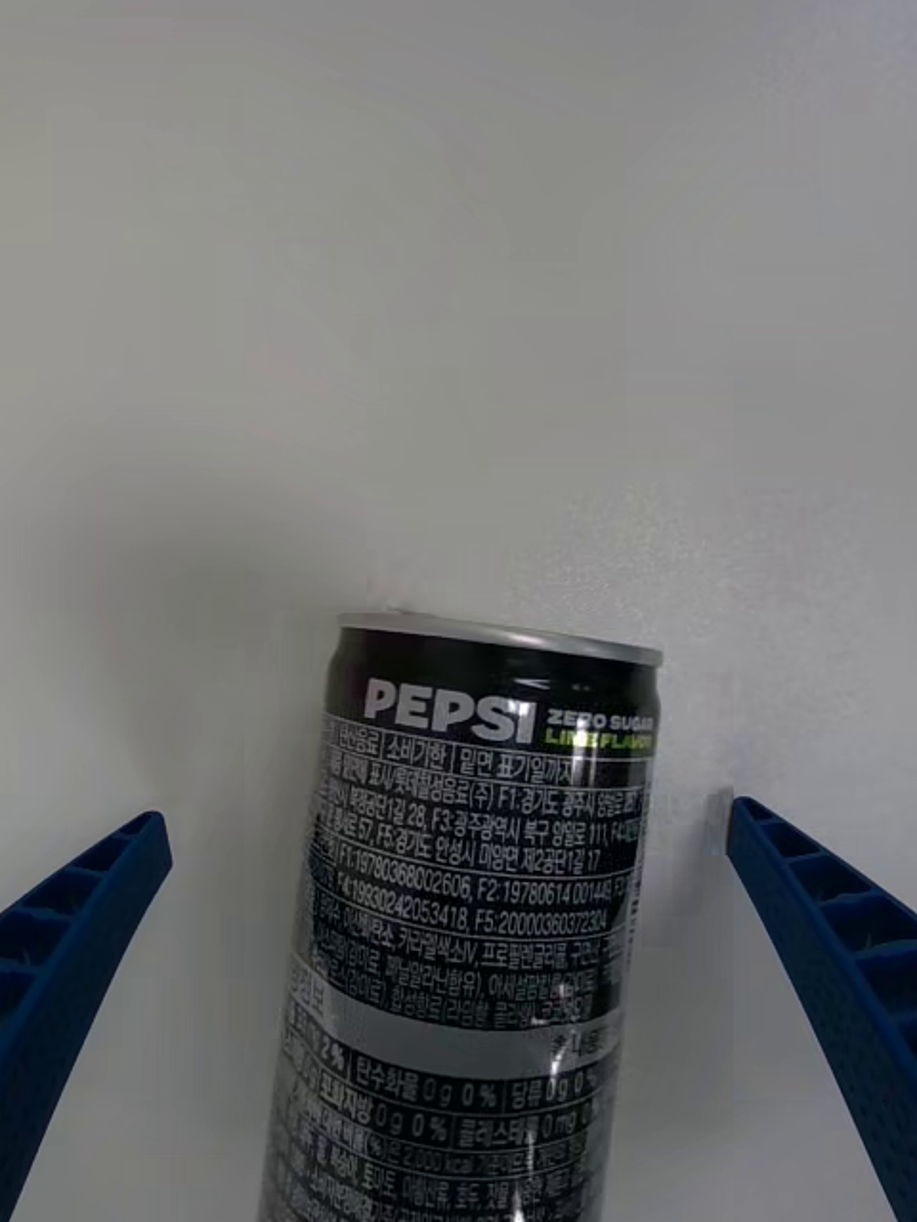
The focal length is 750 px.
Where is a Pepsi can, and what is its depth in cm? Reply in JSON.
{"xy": [470, 934], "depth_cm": 9.7}
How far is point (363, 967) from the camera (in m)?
0.100
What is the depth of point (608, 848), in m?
0.103
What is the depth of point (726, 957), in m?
0.138
